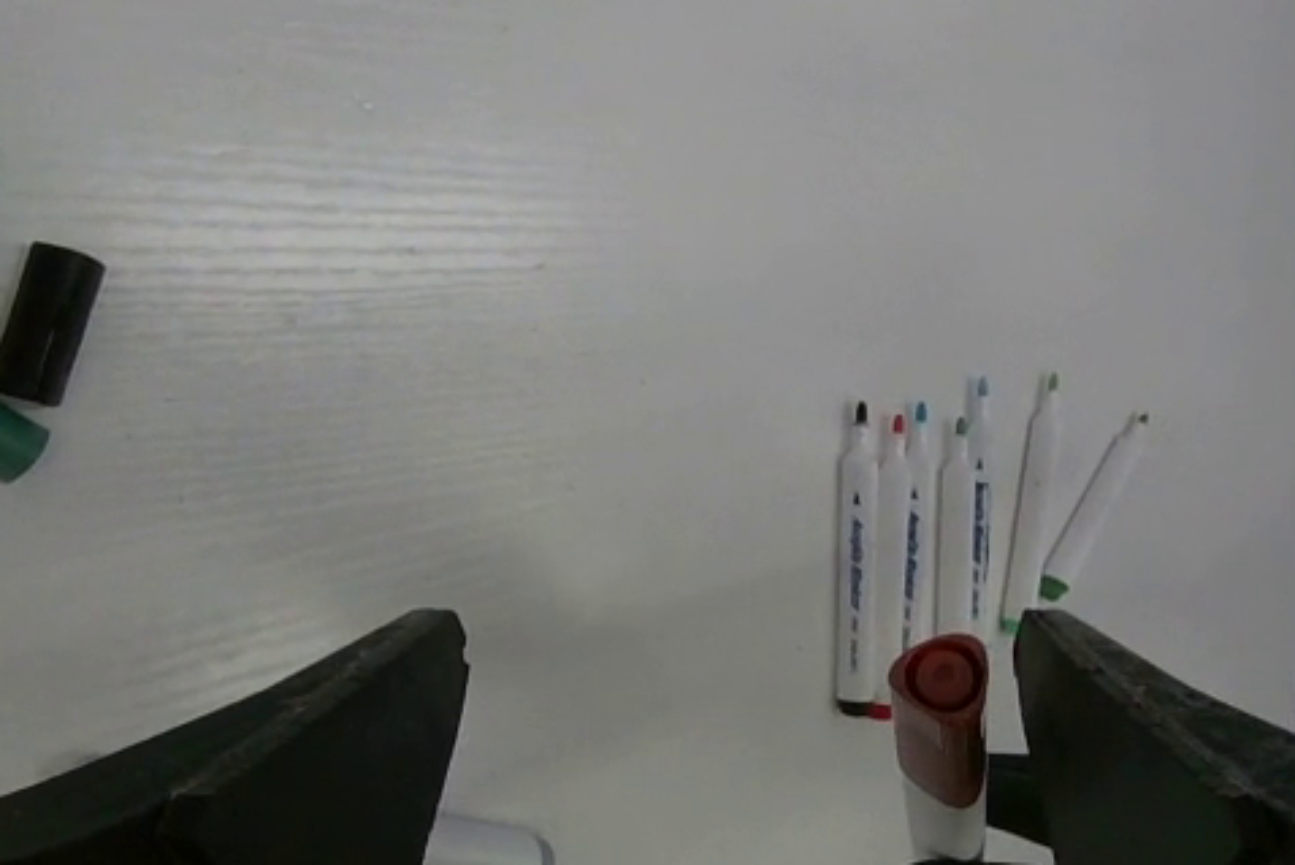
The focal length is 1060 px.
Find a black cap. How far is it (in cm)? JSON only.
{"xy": [58, 280], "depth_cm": 20.0}
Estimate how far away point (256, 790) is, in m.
0.09
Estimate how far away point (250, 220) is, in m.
0.23
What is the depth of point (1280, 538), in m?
0.66
